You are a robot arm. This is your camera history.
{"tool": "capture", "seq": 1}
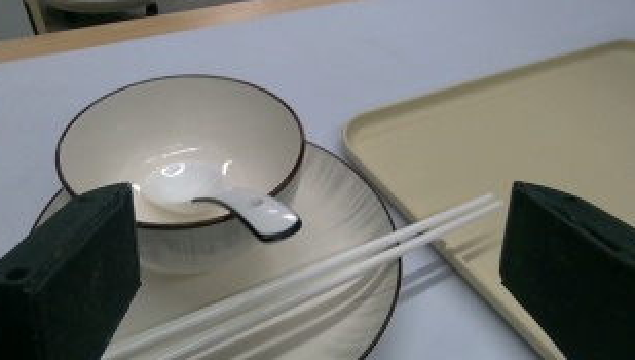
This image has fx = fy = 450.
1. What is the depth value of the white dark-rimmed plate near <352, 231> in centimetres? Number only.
25.2
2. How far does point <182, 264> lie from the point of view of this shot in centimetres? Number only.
18.4
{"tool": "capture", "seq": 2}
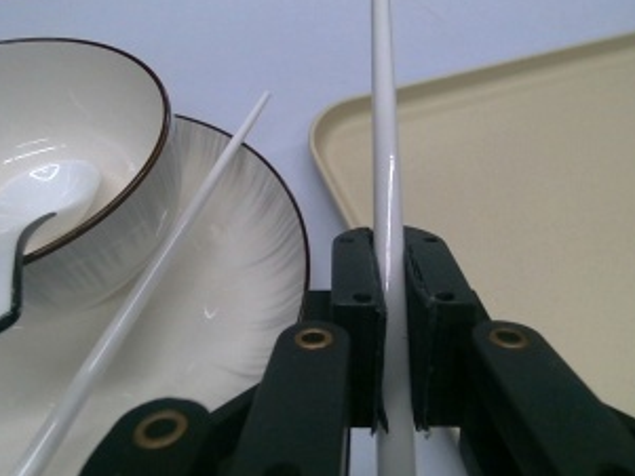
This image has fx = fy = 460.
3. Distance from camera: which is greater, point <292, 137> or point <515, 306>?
point <292, 137>
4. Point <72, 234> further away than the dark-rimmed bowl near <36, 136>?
No
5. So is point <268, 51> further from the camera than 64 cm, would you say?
No
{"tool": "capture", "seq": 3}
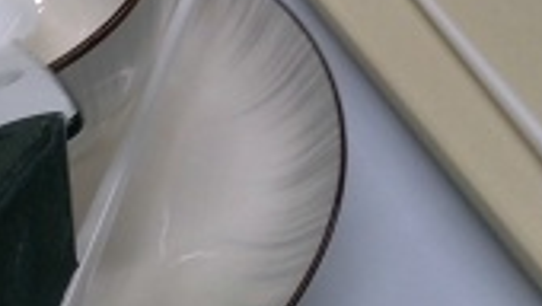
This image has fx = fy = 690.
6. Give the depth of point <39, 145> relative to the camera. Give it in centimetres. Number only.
8.7
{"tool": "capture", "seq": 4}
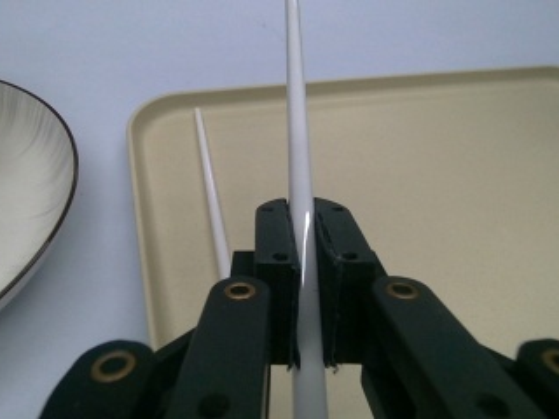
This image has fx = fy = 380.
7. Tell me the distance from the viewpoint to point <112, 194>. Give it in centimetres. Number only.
19.5
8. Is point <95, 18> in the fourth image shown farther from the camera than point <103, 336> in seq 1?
Yes
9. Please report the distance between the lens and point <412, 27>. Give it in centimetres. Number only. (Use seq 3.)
25.3
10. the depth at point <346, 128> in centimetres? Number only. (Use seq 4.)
25.6
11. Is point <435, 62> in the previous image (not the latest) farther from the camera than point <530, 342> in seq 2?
Yes
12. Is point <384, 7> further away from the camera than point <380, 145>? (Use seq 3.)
Yes
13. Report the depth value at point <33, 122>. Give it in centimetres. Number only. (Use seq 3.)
9.0
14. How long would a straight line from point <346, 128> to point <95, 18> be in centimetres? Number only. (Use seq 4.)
23.7
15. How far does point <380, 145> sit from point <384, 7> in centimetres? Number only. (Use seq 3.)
6.3
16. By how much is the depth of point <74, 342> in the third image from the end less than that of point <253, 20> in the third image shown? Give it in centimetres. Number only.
4.2
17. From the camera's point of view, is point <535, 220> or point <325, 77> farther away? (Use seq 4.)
point <325, 77>
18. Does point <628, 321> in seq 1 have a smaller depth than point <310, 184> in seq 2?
Yes
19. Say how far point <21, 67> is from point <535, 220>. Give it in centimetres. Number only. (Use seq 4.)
34.6
